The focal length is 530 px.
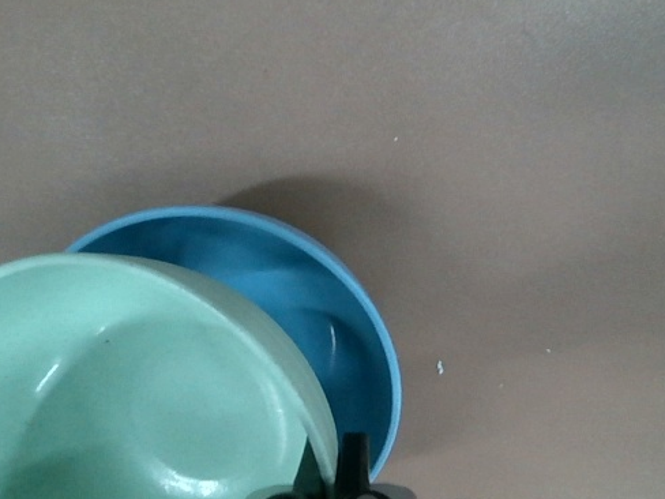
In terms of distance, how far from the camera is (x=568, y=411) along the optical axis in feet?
0.777

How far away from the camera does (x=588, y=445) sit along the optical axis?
240 mm

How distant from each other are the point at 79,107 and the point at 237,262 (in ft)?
0.298

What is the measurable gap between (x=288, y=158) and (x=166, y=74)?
0.058 m

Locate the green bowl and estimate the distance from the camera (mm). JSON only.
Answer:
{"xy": [112, 417], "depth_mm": 194}

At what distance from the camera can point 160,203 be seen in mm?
233

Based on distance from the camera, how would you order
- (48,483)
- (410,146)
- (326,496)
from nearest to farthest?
1. (326,496)
2. (48,483)
3. (410,146)

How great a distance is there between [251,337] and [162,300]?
5.2 cm

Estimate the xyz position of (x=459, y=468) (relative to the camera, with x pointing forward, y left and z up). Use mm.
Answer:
(251, -63, -108)

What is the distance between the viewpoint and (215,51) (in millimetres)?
212

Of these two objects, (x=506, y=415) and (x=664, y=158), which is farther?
(x=506, y=415)

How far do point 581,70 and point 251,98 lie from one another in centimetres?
13.0

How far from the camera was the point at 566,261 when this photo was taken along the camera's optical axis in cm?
22.0

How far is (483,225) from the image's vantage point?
0.725ft

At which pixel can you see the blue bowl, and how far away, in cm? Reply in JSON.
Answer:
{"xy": [329, 315], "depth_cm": 21.8}

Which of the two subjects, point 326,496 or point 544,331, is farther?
point 544,331

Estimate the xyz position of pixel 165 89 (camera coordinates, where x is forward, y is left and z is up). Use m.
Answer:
(0.219, 0.067, 0.064)

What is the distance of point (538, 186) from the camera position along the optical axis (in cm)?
21.3

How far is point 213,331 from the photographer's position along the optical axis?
0.184 meters
